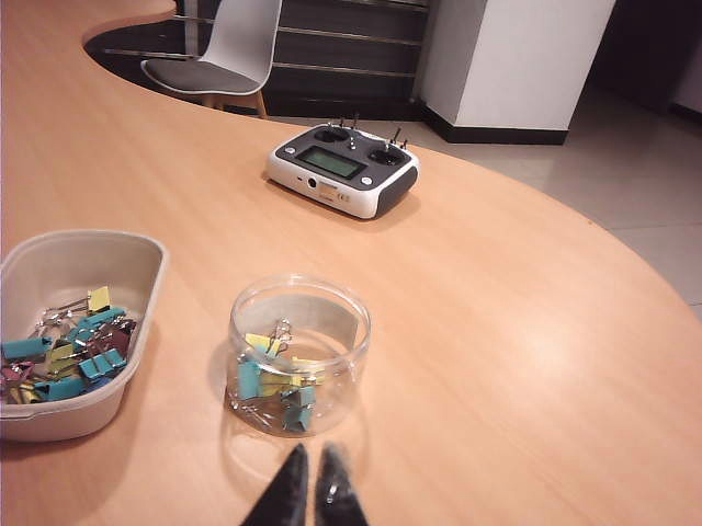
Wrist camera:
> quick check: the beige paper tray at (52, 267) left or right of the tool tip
left
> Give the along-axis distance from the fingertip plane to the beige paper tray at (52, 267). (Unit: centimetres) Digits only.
27.5
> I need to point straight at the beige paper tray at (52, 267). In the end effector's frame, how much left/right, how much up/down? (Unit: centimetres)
left: 24.3 and down: 13.4
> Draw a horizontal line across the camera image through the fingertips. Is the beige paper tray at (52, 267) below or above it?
above
